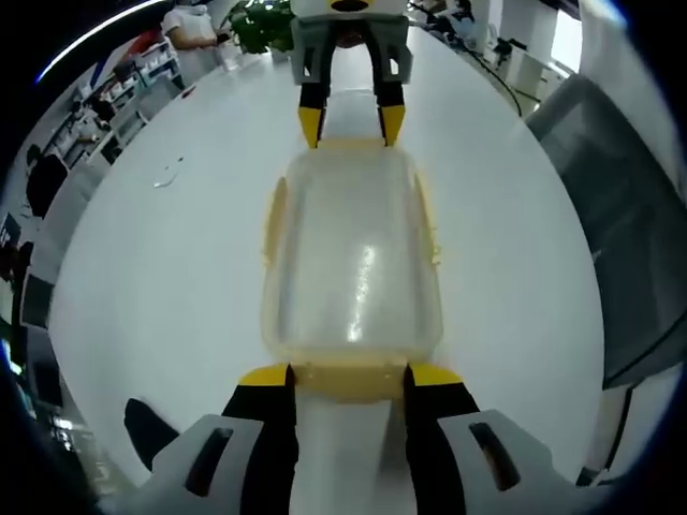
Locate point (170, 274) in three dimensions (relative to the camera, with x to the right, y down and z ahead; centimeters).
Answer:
(-18.5, 1.6, 18.2)

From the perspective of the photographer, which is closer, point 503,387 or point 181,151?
point 503,387

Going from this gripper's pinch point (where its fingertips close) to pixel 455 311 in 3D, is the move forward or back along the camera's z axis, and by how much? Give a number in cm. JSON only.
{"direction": "forward", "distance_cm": 2.4}

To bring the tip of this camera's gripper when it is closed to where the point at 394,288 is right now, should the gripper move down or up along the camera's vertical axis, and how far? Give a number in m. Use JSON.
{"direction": "up", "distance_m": 0.032}

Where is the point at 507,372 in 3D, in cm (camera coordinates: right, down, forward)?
(11.6, 8.4, 12.2)

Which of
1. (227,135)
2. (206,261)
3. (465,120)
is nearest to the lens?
(206,261)

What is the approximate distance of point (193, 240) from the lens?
196mm

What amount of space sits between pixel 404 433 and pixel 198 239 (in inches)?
9.73

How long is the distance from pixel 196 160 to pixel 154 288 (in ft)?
0.668

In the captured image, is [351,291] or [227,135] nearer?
[351,291]

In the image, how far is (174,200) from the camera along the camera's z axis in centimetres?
23.2

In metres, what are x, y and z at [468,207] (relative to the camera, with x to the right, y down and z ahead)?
(0.110, -0.047, 0.186)

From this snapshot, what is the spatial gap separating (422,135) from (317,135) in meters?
0.136

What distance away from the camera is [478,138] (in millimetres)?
235

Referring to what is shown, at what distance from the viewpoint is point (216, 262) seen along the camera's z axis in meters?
0.182

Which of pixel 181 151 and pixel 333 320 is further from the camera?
pixel 181 151

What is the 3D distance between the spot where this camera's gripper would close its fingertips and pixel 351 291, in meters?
0.036

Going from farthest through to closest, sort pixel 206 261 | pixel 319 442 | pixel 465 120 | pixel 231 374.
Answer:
pixel 465 120
pixel 206 261
pixel 231 374
pixel 319 442

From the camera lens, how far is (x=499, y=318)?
141 mm

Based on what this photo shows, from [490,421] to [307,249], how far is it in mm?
147

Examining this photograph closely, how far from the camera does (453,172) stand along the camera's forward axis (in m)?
0.207

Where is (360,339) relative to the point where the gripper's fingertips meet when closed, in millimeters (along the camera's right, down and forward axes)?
(9, -3, 3)

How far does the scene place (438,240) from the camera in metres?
0.173

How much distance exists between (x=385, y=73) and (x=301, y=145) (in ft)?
0.455

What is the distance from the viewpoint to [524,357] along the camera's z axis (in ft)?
0.408

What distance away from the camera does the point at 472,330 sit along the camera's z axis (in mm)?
140

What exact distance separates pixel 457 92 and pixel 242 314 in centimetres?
47.6
